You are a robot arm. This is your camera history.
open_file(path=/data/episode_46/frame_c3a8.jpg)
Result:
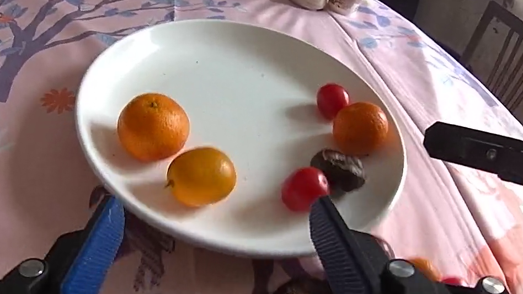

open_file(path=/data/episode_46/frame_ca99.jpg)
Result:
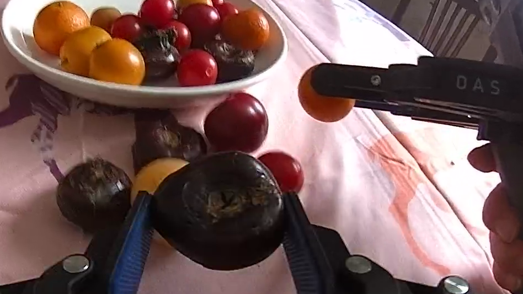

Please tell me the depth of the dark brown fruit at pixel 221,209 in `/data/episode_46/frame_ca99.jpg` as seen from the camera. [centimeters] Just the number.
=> 10.7
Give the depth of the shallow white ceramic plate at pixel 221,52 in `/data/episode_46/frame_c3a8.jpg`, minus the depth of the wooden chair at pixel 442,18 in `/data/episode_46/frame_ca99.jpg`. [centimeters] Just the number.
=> -47.7
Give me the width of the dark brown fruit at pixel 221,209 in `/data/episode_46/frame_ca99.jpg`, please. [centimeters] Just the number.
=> 4.2
